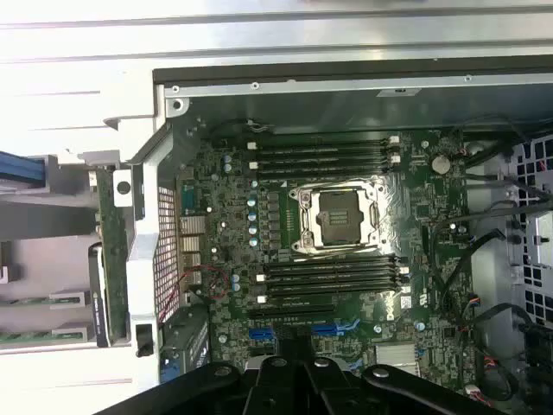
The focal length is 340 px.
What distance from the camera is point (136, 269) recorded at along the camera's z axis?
208 mm

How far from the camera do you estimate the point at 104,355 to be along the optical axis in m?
0.371

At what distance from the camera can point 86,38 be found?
1.252 feet

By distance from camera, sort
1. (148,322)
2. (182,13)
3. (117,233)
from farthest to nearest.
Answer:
(182,13), (117,233), (148,322)

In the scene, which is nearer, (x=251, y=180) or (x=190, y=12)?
(x=251, y=180)

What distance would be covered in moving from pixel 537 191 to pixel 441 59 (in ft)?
0.704

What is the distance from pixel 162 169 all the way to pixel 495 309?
35.9 cm

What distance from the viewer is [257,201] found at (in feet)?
1.181

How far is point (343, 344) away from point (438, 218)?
0.556ft

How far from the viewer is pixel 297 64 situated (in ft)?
0.705

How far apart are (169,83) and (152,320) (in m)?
0.148

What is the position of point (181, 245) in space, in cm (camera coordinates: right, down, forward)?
(-9.1, 3.3, 33.0)

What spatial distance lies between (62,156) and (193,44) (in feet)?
0.685

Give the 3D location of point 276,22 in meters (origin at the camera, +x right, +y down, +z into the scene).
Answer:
(0.001, -0.215, 0.384)

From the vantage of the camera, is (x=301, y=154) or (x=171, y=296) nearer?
(x=171, y=296)

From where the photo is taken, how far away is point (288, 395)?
0.086 meters

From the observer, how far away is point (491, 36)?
38.4cm

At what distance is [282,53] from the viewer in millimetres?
384

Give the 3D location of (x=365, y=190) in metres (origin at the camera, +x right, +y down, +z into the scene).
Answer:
(0.095, -0.022, 0.360)

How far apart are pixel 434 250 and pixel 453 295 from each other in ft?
0.171

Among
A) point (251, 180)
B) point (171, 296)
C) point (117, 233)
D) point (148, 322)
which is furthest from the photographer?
point (251, 180)

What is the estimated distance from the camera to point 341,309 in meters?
0.361

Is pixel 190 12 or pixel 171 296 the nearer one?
pixel 171 296
